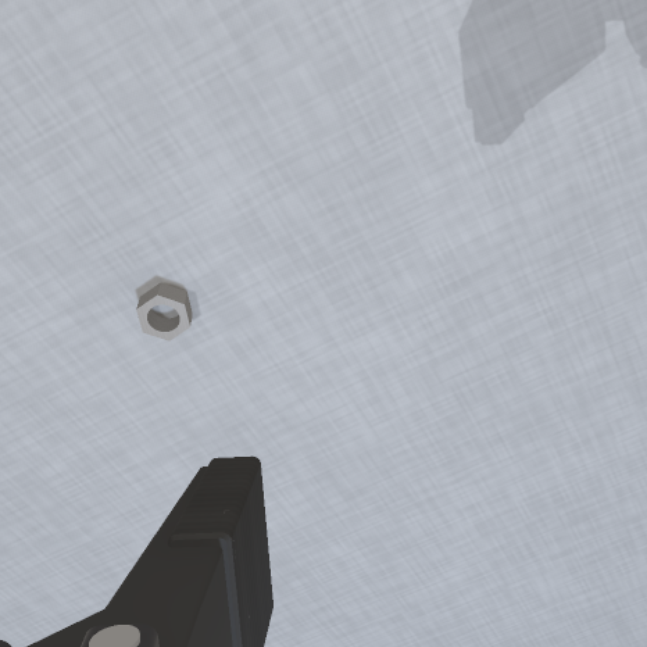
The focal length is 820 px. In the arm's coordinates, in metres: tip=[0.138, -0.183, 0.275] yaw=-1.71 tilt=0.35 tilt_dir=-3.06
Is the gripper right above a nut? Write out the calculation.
Nut: at (164, 324)
Going straight down, the gripper lands at: (367, 95)
Gap right in the image ≈ -0.090 m
Gap up in the image ≈ -0.088 m
Image right, in the arm's axes = (cos(yaw), sin(yaw)) = (cos(-1.71), sin(-1.71)) = (-0.139, -0.990)
Image up, in the arm's axes = (-sin(yaw), cos(yaw)) = (0.990, -0.139)
Move = gap right × image right + gap up × image up = -0.090 × (-0.139, -0.990) + (-0.088) × (0.990, -0.139) = (-0.075, 0.101) m
Target = tip + move = (0.138, -0.183) + (-0.075, 0.101) = (0.063, -0.082) m
Length of the move = √((-0.075)² + 0.101²) = 0.126 m
Lined up (within 0.02 m)? 0.126 ≥ 0.02, so no
